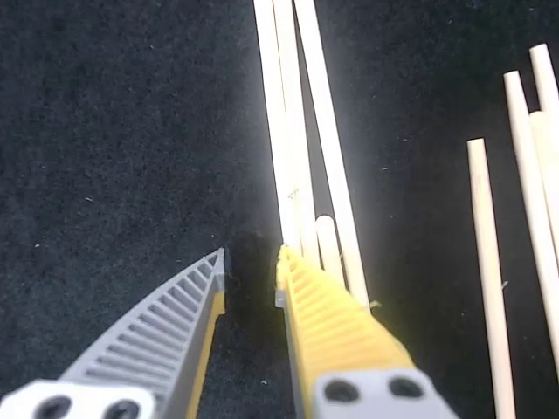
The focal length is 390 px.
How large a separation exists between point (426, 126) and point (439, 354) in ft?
0.265

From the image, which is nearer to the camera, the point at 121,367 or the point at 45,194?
the point at 121,367

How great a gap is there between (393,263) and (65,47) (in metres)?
0.133

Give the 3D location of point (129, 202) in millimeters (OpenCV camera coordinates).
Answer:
(-51, -2, 135)

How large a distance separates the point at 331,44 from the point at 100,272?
0.364 feet

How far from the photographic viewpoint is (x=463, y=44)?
0.449 ft

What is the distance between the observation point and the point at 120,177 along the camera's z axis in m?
0.134

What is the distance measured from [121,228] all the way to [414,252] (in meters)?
0.102

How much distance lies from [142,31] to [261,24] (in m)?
0.040

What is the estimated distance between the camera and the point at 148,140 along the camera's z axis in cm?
13.4

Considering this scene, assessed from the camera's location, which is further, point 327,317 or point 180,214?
point 180,214

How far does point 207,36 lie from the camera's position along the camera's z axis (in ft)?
0.437

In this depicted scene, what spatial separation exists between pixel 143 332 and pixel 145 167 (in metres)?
0.062

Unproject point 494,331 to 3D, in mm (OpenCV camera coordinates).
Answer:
(76, 43, 140)

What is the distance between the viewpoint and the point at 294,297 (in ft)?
0.348

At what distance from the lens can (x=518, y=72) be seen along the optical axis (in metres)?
0.138

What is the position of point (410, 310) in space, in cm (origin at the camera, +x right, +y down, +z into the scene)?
(4.6, 3.6, 14.0)

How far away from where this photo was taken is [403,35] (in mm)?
136

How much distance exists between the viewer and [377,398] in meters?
0.071

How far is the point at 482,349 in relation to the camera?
141 mm

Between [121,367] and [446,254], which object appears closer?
[121,367]
